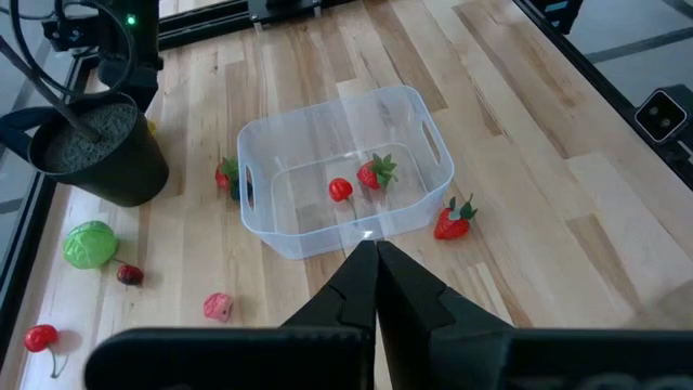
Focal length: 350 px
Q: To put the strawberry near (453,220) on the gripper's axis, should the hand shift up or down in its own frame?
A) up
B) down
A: B
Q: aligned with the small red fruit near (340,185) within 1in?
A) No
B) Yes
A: A
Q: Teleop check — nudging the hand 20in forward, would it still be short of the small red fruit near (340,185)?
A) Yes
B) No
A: B
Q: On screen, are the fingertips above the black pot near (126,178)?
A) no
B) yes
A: A
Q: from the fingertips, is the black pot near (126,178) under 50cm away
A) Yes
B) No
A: A
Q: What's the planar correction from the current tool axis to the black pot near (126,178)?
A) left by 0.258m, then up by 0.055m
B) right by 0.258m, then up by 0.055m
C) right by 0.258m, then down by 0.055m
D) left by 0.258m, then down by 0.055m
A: D
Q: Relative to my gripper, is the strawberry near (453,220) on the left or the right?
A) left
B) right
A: B
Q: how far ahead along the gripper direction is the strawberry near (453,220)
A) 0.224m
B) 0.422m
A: A
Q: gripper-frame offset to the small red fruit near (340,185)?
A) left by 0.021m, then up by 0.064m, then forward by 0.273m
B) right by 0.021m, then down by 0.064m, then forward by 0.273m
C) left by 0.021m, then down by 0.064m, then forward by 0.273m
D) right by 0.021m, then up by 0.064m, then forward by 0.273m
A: C
